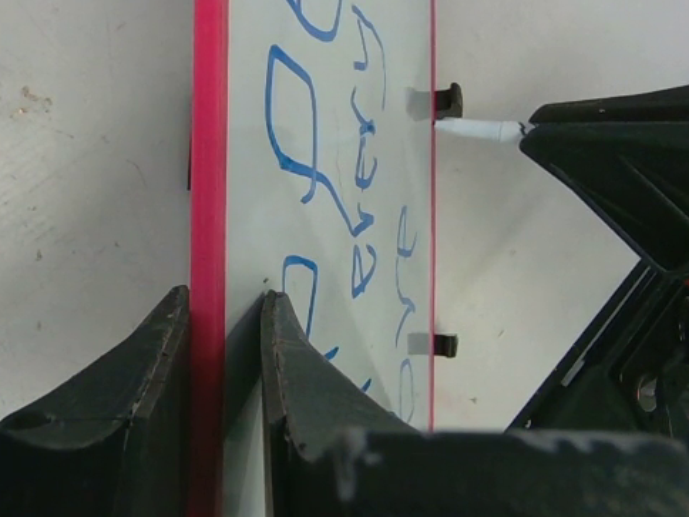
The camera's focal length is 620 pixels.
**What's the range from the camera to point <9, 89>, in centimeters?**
approximately 26.7 centimeters

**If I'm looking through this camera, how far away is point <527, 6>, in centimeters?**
approximately 46.3 centimeters

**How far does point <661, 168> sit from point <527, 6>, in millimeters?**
approximately 259 millimeters

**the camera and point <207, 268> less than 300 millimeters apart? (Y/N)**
Y

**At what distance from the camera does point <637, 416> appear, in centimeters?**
approximately 53.3 centimeters

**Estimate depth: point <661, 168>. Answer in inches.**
approximately 9.9 inches

